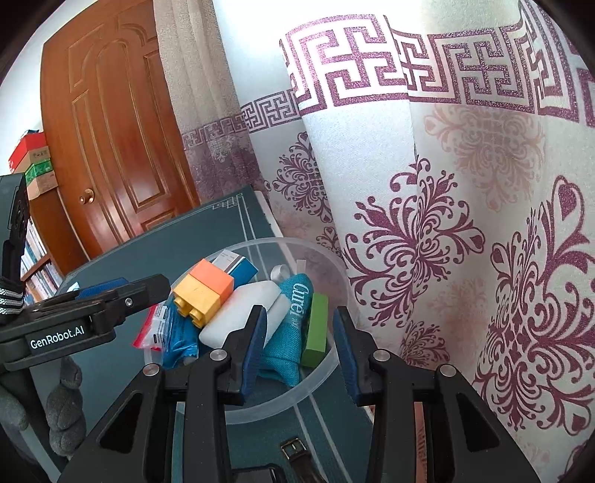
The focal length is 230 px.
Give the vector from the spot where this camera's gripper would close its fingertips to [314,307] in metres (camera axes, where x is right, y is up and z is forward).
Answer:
(0.012, -0.009, 0.057)

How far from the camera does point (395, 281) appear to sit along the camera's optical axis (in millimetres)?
134

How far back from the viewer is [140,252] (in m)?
0.460

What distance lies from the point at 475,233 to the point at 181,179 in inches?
39.67

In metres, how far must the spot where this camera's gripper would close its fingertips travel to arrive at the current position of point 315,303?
0.061

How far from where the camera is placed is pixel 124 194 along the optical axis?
78.1cm

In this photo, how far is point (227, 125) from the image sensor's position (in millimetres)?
499

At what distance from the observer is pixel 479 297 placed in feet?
0.453

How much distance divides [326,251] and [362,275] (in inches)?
4.47

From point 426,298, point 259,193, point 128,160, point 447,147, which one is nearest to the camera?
point 447,147

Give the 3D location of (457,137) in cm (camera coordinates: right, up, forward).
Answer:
(9.9, 7.1, 10.4)

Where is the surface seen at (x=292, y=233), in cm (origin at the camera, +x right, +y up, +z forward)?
(-1.0, 3.2, 40.3)

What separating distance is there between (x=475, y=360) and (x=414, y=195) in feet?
0.434

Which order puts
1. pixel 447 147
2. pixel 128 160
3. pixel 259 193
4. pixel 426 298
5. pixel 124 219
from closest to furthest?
pixel 447 147
pixel 426 298
pixel 259 193
pixel 128 160
pixel 124 219

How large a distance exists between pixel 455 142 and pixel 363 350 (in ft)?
0.436

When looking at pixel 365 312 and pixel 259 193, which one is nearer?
pixel 365 312

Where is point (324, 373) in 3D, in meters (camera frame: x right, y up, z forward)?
(0.017, -0.081, 0.137)

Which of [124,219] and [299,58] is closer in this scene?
[299,58]

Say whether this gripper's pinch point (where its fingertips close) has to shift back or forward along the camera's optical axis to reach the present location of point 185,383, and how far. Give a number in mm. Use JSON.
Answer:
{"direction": "back", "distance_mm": 64}

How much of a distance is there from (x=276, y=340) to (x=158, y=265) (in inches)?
13.48

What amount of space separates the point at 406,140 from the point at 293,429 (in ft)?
0.652

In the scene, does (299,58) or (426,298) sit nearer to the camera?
(299,58)

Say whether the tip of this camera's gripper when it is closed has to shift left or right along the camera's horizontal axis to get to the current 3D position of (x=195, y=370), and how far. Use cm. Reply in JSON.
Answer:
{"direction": "left", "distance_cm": 3.7}

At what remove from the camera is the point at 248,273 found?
205mm

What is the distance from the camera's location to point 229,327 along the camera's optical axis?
0.144 meters

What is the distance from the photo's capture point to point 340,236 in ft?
0.444

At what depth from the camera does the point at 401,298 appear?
14.2cm
